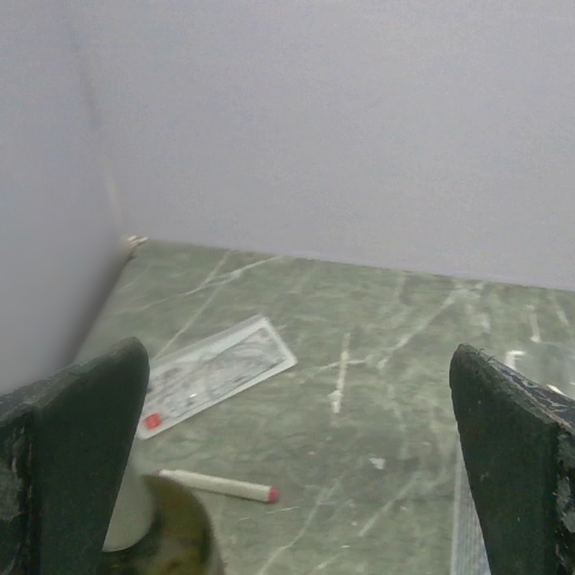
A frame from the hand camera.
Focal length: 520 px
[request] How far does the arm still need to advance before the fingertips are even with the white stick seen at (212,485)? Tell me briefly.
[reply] 7.2 centimeters or so.
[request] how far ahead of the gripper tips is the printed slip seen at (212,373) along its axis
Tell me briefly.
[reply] 19.4 centimeters.
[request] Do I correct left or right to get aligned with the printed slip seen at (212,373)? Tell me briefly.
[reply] Left, as far as I can tell.
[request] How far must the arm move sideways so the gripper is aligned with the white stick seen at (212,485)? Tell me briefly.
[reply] Estimate: 8.8 centimeters to the left.
